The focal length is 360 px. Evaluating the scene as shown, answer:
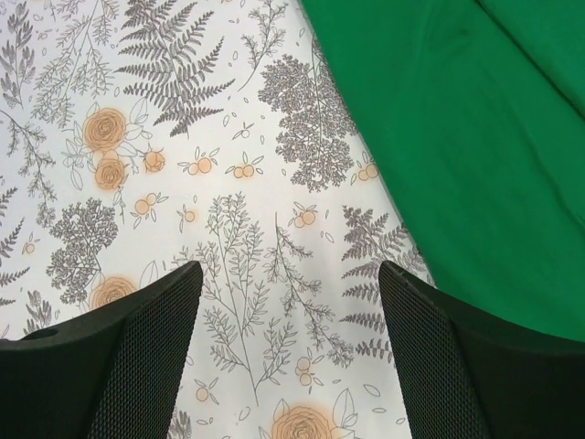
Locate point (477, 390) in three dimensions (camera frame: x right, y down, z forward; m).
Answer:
(0.037, 0.033, 0.071)

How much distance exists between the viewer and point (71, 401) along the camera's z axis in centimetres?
6.4

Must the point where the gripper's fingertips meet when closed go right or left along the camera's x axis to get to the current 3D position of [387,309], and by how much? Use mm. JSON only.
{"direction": "right", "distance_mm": 38}

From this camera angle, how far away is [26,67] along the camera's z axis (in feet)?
1.08

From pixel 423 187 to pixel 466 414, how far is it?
205mm

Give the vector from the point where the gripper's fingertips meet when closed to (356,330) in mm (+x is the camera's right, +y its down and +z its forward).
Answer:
(46, 56, 103)

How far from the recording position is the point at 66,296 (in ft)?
0.93

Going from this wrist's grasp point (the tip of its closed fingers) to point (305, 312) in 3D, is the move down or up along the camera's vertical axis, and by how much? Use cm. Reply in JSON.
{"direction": "down", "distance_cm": 4.5}

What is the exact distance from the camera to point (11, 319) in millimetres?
286

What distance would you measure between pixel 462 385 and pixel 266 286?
197 millimetres

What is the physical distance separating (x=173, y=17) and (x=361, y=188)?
0.752 feet

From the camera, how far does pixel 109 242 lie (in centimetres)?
28.7

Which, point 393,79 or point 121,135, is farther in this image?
point 121,135

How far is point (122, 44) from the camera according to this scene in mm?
320

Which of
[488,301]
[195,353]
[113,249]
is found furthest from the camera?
[113,249]

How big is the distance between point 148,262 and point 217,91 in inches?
5.95

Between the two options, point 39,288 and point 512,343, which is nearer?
point 512,343

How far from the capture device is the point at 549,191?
0.25 m

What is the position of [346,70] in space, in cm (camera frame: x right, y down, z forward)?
(4.3, -12.1, 28.5)

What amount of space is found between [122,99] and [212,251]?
15.9 cm

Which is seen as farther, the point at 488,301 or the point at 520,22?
the point at 520,22

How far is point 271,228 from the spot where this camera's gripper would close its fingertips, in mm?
125

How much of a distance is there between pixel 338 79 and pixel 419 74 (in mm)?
62

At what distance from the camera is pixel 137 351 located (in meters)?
0.09

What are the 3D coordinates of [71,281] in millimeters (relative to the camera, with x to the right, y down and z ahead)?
(-177, 46, 285)

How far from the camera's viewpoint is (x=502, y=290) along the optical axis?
24.2 centimetres

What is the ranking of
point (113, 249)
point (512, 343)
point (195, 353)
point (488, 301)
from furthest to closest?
point (113, 249)
point (195, 353)
point (488, 301)
point (512, 343)
